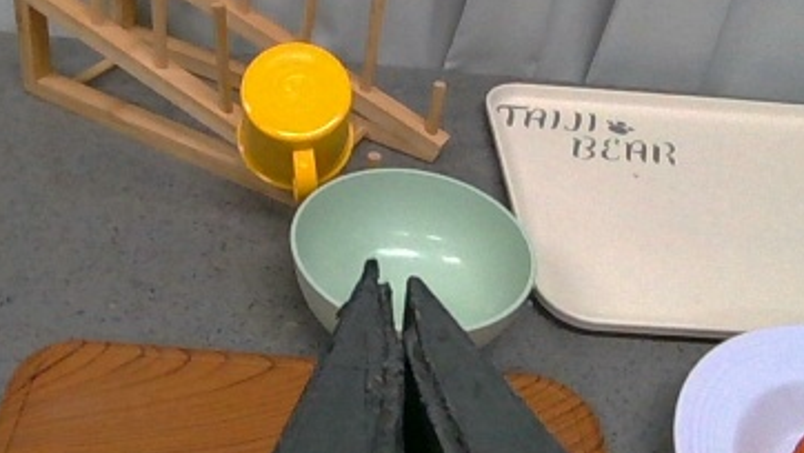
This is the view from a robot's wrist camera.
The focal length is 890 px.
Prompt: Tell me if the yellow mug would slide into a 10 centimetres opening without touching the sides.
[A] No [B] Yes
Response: B

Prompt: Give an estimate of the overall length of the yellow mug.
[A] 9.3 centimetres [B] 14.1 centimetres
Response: A

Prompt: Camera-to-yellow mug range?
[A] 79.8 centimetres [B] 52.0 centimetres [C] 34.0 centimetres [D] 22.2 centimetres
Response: B

